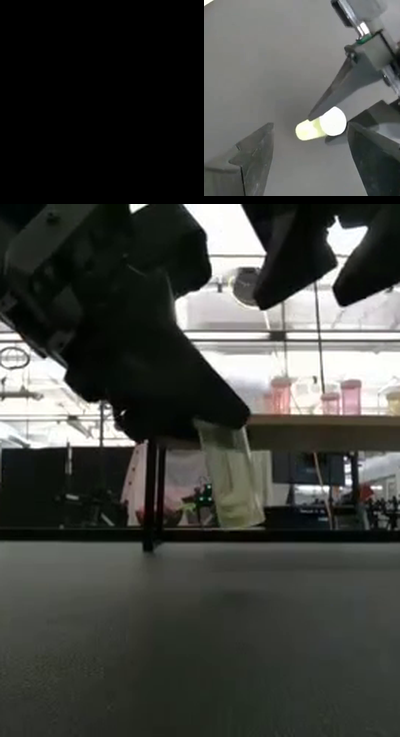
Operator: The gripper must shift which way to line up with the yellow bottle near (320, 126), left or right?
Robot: right
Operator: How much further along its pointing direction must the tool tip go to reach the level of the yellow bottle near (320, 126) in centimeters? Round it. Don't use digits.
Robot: five centimetres
